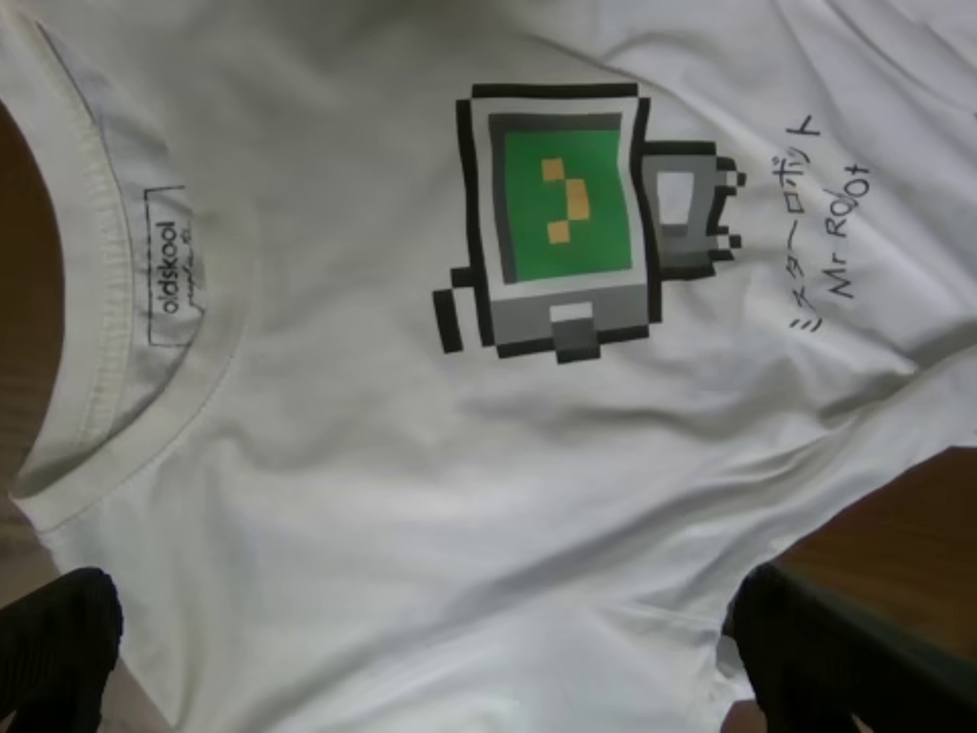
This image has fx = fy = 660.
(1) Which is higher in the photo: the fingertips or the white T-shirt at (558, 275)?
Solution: The white T-shirt at (558, 275).
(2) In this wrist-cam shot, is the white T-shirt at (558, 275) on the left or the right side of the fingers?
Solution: Right.
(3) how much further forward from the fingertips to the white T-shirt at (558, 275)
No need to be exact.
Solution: 0.20 m.
